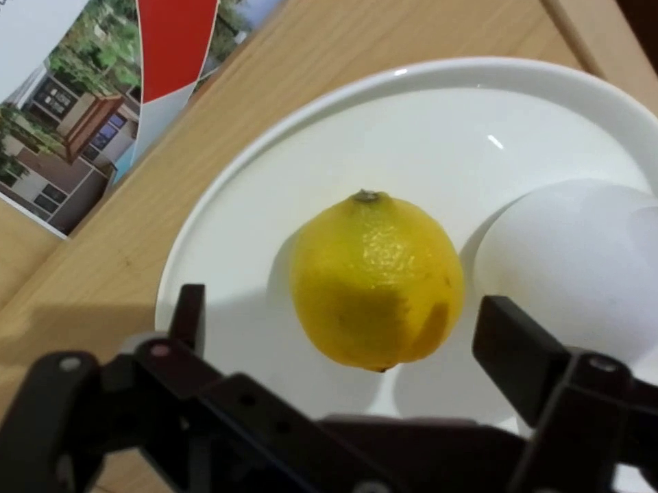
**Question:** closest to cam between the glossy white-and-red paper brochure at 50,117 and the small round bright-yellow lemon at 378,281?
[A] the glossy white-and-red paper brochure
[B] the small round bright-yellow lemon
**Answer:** [B]

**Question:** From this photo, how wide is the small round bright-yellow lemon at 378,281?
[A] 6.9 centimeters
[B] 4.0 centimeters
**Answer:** [A]

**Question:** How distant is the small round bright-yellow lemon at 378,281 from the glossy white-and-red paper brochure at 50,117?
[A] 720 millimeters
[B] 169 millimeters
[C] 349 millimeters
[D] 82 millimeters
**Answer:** [B]

